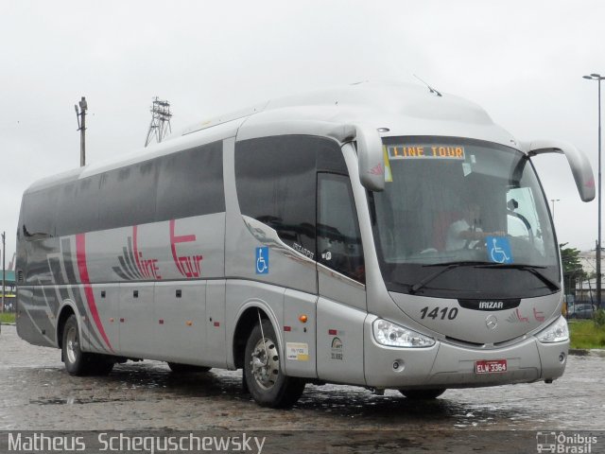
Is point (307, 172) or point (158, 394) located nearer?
point (307, 172)

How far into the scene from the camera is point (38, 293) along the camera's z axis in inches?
734

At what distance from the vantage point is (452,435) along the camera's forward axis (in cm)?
946

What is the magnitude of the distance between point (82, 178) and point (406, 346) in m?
9.02

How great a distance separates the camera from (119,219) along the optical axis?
15516 mm

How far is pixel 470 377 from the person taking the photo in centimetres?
1008

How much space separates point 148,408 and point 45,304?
22.7 feet

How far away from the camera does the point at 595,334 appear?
2817 centimetres

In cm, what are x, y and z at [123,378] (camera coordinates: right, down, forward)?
(-281, 238, 1666)

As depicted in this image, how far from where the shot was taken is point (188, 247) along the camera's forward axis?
1337 cm

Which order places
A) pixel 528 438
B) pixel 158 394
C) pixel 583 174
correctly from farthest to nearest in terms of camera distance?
pixel 158 394, pixel 583 174, pixel 528 438

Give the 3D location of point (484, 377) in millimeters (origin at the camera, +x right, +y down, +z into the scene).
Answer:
(1739, 1441, 10133)

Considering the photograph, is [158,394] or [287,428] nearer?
[287,428]

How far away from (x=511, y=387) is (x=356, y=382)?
16.2ft

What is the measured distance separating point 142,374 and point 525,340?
8.83m

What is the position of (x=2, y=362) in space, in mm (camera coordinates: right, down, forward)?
(-5750, 2599, 20312)

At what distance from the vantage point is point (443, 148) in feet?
35.2

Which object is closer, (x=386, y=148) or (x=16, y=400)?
(x=386, y=148)

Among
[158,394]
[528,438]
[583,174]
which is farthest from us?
[158,394]

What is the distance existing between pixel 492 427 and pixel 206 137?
17.9ft

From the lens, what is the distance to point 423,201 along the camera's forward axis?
10.4m

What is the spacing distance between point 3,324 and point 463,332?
1649 inches

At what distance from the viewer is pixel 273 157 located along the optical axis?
1180cm
